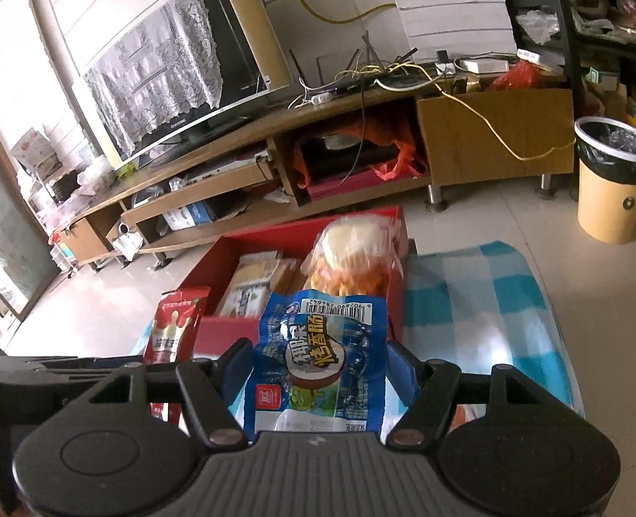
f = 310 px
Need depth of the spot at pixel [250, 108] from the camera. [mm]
around 1094 mm
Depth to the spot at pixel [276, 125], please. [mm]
around 768 mm
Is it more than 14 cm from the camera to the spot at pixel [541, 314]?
yep
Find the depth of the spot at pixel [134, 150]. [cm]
around 107.4 cm
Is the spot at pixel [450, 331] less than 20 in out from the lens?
yep
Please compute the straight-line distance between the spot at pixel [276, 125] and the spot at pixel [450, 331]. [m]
around 0.690 m
